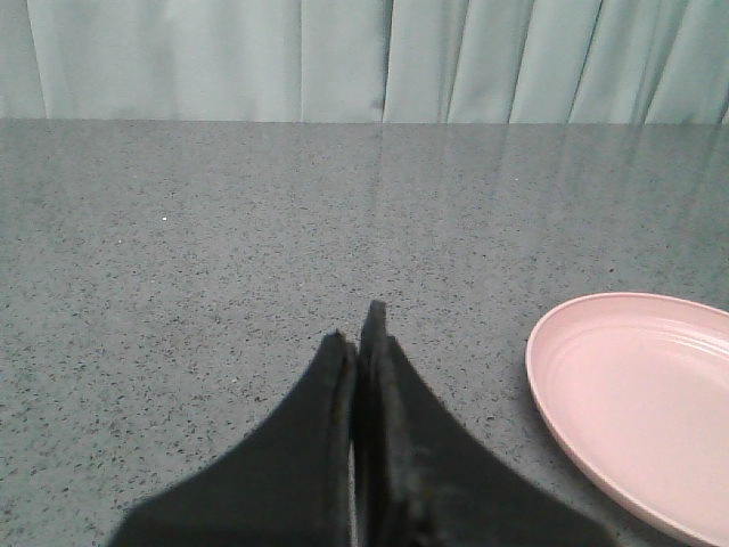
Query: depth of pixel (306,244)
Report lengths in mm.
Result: Around 484 millimeters.
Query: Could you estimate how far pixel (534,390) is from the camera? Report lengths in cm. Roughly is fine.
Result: Around 31 centimeters.
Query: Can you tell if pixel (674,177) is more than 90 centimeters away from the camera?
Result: No.
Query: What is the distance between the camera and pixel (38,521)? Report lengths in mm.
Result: Around 256 millimeters.
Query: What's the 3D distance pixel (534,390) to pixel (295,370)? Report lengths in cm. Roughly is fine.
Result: Around 14 centimeters.
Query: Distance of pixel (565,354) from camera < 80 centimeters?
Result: Yes.
